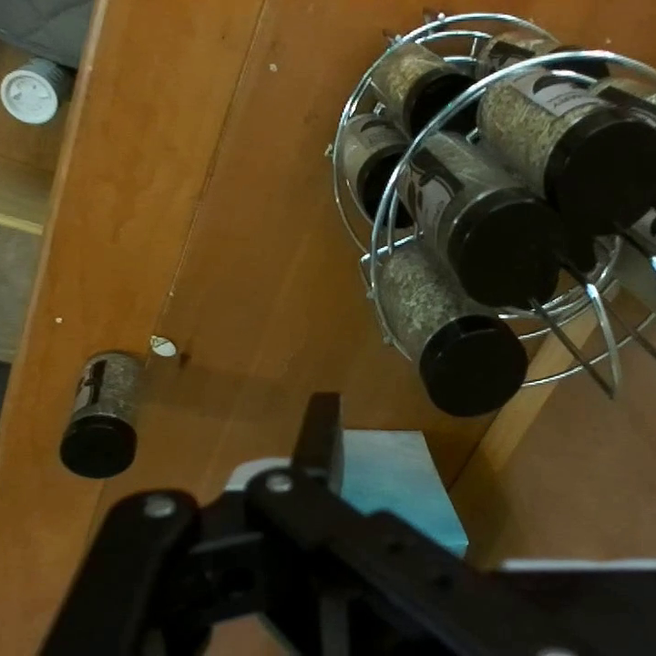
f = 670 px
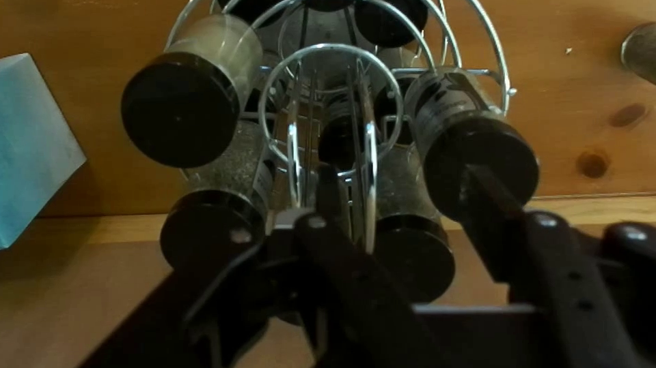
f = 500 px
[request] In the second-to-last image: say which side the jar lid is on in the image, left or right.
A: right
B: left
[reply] A
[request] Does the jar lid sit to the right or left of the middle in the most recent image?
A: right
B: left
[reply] B
